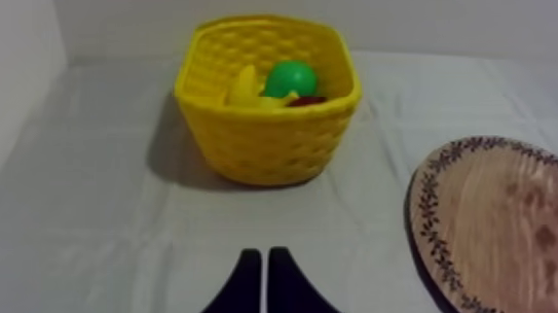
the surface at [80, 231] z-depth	37.4 cm
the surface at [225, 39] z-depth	52.5 cm
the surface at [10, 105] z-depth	48.6 cm
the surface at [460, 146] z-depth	46.5 cm
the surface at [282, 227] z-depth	38.3 cm
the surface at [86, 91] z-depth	60.0 cm
